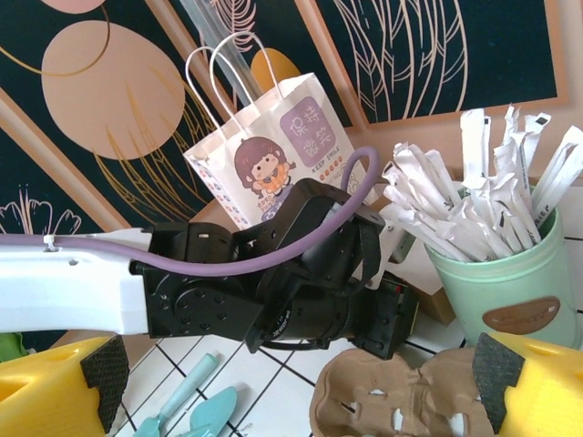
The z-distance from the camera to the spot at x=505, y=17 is 17.1in.
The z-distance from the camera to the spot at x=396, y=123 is 25.7in.
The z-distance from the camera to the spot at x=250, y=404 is 18.6in.
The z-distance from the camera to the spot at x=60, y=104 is 24.8in.
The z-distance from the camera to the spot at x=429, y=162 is 12.5in.
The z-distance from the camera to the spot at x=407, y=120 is 24.8in.
